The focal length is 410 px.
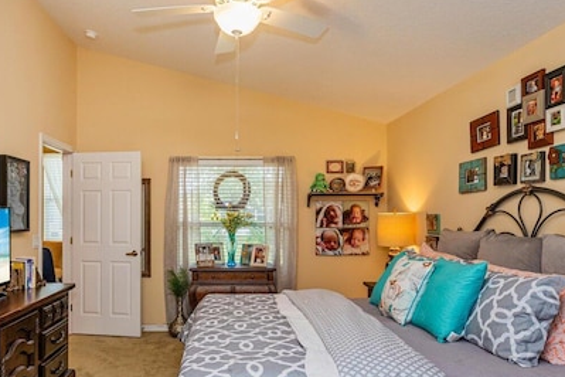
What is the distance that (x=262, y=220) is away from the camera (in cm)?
479

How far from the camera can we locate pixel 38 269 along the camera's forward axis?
3.22m

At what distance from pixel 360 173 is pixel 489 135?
1859 millimetres

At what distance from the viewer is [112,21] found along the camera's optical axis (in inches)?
147

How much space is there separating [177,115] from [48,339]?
2.91 m

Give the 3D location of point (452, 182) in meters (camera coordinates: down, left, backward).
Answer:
(-0.04, -1.42, -3.73)

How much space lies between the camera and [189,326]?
264cm

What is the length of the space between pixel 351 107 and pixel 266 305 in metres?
2.77

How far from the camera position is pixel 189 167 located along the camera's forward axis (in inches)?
184

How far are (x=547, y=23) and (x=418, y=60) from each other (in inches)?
34.0

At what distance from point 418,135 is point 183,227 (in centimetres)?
268

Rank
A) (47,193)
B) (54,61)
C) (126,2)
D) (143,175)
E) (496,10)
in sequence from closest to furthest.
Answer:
(496,10) → (126,2) → (54,61) → (143,175) → (47,193)

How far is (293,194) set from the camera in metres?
4.81

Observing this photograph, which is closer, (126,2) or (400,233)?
(126,2)

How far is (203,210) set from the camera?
4706 millimetres

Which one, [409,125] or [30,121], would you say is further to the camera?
[409,125]

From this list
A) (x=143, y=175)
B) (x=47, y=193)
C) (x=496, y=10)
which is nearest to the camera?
(x=496, y=10)

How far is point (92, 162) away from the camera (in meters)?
4.39

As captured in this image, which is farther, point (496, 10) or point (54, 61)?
point (54, 61)

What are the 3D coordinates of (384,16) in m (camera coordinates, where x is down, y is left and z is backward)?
(-1.11, -0.64, -2.84)

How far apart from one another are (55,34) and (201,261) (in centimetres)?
282

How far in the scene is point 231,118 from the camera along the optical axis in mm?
4832

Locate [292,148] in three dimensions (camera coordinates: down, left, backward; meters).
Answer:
(-0.46, -0.09, -4.92)
